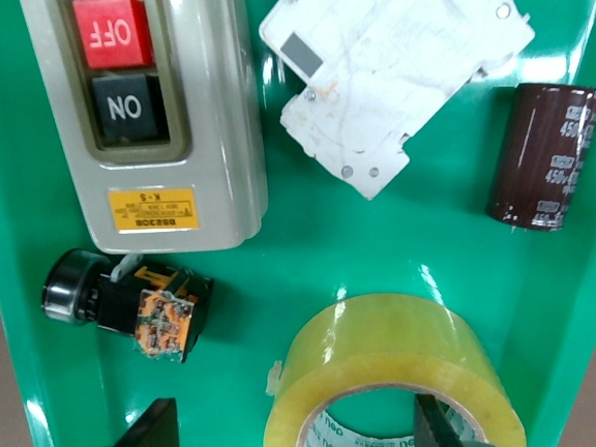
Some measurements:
Operator: Which vertical line of a 3x3 composition grid lies closer to the dark capacitor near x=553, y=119: right or left?
Robot: Right.
Operator: If the photo is revealed on screen with an upward wipe, which of the tape or the white breaker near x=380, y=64 shows up first?
Robot: The tape.
Operator: Viewed from the camera, which direction does the white breaker move if it trades places with the dark capacitor: left or right?
Robot: Right.
Operator: Cropping away the half of the image with the part of the green tray near x=534, y=292, which half would be kept, left or right?
Robot: Left.
